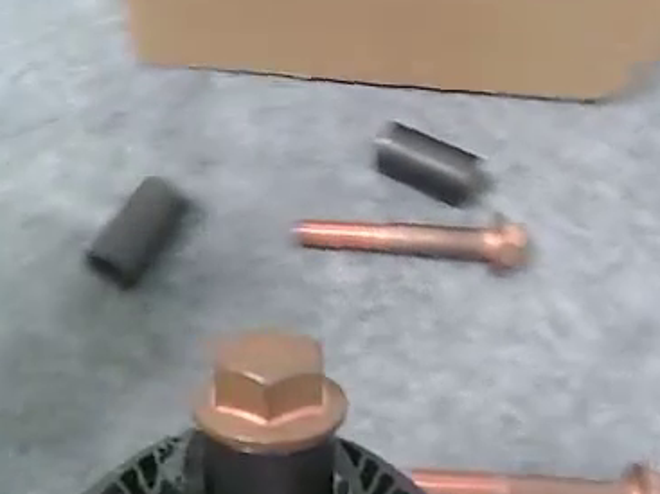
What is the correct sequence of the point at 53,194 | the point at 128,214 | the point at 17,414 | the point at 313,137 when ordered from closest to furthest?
1. the point at 17,414
2. the point at 128,214
3. the point at 53,194
4. the point at 313,137

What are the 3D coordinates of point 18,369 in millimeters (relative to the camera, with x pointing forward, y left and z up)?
(242, 94, -37)

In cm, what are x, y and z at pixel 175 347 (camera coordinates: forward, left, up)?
(25.1, 4.8, -3.1)

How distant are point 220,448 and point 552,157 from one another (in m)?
0.229

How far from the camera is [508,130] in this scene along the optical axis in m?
0.311

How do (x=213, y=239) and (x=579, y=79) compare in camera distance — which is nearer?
(x=213, y=239)

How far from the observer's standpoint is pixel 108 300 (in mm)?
258

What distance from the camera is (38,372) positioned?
0.795 feet

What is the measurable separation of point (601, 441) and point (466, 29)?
0.147 meters

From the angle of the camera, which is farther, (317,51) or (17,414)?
(317,51)

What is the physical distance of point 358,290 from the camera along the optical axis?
26.7 centimetres

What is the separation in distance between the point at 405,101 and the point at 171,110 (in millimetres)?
88

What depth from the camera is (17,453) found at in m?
0.228

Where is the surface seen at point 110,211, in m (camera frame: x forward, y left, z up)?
(0.277, 0.075, 0.012)

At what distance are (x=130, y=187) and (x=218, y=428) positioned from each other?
18.9 centimetres

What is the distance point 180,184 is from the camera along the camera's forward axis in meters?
0.286

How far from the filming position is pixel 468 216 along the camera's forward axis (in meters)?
0.287

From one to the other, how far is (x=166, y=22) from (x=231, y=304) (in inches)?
4.29

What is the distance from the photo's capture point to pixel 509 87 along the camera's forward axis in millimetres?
314

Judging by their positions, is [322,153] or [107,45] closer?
[322,153]

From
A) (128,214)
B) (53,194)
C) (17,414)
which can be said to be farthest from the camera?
(53,194)

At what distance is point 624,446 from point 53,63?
243mm

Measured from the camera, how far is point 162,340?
0.252m
